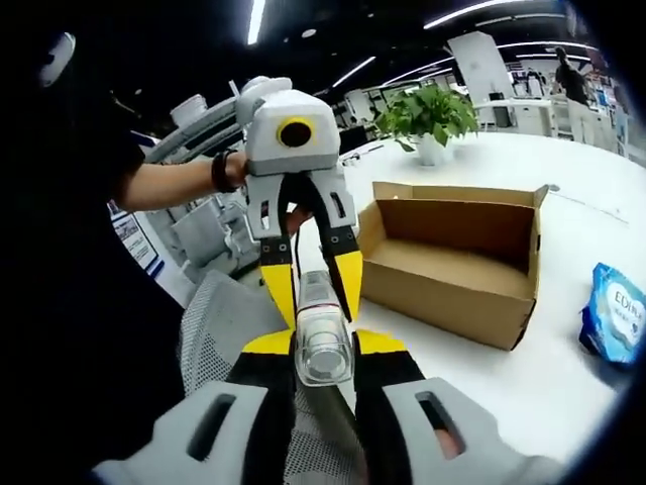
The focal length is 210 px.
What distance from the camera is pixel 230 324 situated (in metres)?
0.236

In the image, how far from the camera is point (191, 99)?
171.1 centimetres

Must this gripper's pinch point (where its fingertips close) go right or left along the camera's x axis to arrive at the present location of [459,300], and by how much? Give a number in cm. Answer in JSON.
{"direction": "right", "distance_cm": 11.5}

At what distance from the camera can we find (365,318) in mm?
283

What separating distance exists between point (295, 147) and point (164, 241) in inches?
97.22

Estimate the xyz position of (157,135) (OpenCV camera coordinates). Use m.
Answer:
(-2.957, -1.837, 2.596)

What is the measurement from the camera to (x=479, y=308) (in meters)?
0.148

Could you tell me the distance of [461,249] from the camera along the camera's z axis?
0.296 m

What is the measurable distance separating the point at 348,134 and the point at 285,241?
311.7 cm

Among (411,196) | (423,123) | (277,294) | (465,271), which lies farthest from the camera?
(423,123)

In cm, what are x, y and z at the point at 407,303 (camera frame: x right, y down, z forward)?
(10.0, 7.8, 23.4)

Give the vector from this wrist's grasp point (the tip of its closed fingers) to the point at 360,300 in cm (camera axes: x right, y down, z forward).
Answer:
(4.6, 4.0, 19.0)

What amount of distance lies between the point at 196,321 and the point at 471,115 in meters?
0.860

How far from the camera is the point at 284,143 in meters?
0.140

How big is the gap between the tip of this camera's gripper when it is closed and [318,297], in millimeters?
24

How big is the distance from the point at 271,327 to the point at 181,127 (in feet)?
8.126

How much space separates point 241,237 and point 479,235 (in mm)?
2418

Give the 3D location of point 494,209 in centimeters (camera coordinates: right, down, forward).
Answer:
(23.5, -4.0, 22.2)

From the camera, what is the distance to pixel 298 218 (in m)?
0.194

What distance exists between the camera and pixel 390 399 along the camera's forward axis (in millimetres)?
49

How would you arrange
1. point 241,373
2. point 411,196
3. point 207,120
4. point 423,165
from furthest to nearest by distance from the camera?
point 207,120 → point 423,165 → point 411,196 → point 241,373

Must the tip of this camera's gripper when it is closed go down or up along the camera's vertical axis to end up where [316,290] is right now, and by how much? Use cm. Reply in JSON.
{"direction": "up", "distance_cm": 2.1}

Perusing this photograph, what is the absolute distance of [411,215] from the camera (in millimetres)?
345

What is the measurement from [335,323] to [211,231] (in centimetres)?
216.5

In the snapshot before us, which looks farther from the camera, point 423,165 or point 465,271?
point 423,165

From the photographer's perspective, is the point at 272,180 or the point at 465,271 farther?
the point at 465,271

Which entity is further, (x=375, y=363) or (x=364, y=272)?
(x=364, y=272)
